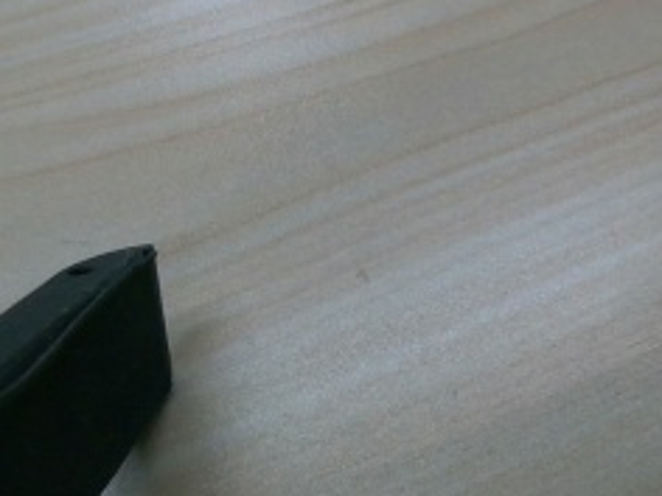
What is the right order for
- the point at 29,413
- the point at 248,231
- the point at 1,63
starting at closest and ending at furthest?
the point at 29,413 → the point at 248,231 → the point at 1,63

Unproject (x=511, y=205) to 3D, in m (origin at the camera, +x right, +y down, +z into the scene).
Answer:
(0.034, -0.008, 0.111)

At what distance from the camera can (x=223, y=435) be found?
0.10m

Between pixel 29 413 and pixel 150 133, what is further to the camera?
pixel 150 133

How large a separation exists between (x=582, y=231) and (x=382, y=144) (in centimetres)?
4.2

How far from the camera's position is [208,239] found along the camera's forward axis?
0.378ft

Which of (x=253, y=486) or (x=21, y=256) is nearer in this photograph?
(x=253, y=486)

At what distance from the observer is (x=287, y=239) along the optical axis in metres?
0.11

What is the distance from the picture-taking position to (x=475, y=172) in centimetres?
11.4

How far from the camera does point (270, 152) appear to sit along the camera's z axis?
121 mm

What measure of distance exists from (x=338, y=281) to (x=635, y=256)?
0.05 meters

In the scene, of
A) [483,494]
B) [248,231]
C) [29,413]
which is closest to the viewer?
[29,413]

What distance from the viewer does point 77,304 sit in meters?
0.07

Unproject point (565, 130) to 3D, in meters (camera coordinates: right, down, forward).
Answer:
(0.047, -0.024, 0.116)

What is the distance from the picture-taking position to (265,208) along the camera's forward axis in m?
0.12

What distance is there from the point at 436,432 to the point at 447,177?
0.05 meters

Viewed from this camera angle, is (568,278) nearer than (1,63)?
Yes

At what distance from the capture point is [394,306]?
4.16 inches

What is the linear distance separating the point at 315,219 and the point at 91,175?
4.5cm

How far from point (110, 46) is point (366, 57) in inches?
2.19

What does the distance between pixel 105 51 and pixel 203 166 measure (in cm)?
3.9

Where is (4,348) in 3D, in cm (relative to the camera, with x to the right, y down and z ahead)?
(-3.2, 1.0, 6.6)

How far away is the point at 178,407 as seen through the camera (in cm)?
10.3
